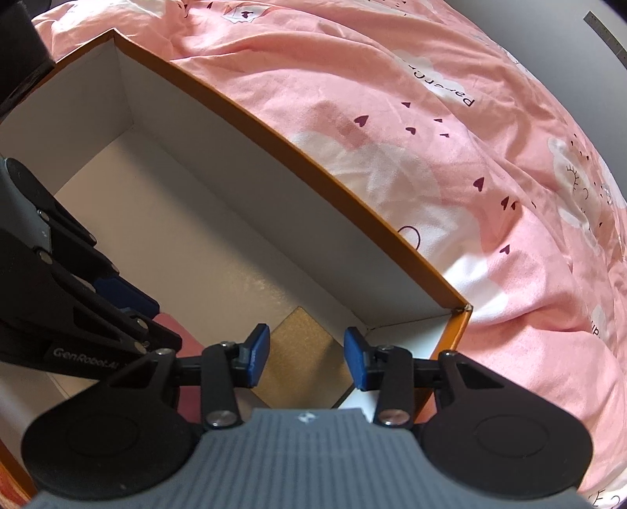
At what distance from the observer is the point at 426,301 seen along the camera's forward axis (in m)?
0.148

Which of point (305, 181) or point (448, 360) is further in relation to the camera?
point (305, 181)

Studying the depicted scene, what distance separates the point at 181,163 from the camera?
22.5cm

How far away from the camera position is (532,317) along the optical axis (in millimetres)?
192

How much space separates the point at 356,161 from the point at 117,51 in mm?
218

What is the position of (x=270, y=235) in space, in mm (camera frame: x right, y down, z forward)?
(-28, -22, 219)

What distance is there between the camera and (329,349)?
17.5 centimetres

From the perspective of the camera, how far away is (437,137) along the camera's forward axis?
0.241 m

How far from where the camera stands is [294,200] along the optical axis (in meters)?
0.158

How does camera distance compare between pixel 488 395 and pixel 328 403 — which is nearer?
pixel 488 395

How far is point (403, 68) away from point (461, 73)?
8.32 inches

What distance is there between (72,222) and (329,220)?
0.156 meters

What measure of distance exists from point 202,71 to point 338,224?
9.41 inches

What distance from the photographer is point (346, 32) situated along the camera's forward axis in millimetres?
333

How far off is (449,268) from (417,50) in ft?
1.329

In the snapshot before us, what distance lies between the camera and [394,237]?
5.04 inches

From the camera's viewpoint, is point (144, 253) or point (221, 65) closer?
point (144, 253)

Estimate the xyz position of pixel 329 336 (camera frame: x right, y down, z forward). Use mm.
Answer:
(13, 45, 177)

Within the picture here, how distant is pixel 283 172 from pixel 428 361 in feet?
0.359

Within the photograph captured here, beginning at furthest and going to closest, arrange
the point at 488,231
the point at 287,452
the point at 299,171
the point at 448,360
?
1. the point at 488,231
2. the point at 299,171
3. the point at 448,360
4. the point at 287,452

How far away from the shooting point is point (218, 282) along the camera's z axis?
0.214m

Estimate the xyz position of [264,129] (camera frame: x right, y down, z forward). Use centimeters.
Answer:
(-2.0, -6.3, 12.6)

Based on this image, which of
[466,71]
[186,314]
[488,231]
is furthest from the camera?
[466,71]
